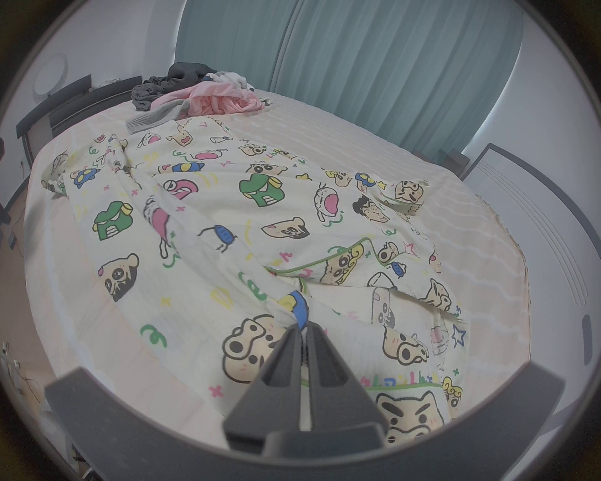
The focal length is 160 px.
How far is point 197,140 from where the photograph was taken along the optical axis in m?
0.217

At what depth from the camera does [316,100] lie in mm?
1114

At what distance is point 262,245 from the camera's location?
14.1 cm

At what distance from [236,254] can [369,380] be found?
0.118 m

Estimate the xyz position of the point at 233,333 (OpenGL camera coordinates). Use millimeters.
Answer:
(-42, -58, -89)

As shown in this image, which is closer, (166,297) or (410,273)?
(166,297)

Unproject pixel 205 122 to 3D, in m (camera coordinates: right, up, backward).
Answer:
(-0.170, 0.213, -0.225)

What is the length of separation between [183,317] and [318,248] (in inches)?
4.81

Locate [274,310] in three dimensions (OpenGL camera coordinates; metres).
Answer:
(-0.015, -0.042, -0.092)

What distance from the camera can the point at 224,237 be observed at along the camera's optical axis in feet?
0.353

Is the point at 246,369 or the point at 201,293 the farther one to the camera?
the point at 201,293

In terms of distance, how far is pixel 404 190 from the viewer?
23.9 cm

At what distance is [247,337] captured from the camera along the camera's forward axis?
89mm

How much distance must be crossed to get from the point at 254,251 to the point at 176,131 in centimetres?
32.2

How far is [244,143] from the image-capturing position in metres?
0.246

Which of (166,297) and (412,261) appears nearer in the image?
(166,297)

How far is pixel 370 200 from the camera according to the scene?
0.228 meters

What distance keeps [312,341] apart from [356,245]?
95 millimetres

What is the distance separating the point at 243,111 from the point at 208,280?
51.2cm

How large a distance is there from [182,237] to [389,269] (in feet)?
0.618

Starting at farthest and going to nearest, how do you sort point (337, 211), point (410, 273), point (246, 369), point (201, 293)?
point (337, 211), point (410, 273), point (201, 293), point (246, 369)

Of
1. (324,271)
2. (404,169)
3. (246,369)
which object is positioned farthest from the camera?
(404,169)

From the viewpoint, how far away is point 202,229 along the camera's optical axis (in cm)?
10.4
